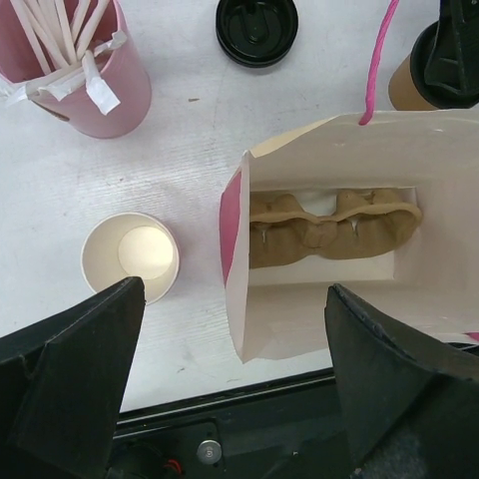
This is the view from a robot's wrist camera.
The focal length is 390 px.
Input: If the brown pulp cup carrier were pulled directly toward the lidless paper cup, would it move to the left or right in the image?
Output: left
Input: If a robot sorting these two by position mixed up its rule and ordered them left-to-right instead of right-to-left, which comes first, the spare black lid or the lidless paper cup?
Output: the lidless paper cup
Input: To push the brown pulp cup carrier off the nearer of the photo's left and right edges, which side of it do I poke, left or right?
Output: left
